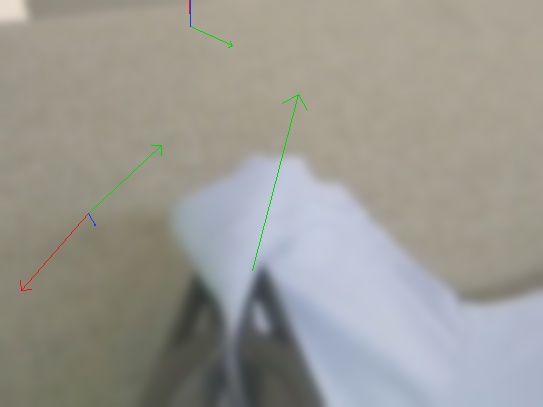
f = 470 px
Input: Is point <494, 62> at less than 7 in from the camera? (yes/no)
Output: No.
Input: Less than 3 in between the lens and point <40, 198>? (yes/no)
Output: No.
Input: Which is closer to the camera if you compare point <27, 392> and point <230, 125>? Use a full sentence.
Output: When point <27, 392> and point <230, 125> are compared by distance to the camera, the closer is point <27, 392>.
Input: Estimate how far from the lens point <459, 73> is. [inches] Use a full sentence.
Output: Measured from the camera, point <459, 73> is 9.6 in away.
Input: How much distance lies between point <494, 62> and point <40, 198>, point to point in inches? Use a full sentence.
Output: The segment joining point <494, 62> and point <40, 198> has a length of 8.8 in.
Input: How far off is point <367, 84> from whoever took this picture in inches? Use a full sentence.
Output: Point <367, 84> lies at roughly 8.8 in from the camera.
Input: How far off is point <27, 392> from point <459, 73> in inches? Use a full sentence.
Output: distance from point <459, 73> to point <27, 392> is roughly 9.1 in
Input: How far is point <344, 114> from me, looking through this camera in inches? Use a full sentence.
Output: The camera depth at point <344, 114> is 8.4 in.
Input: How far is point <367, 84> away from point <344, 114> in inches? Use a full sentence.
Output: As the crow flies, point <367, 84> to point <344, 114> is 0.8 in.
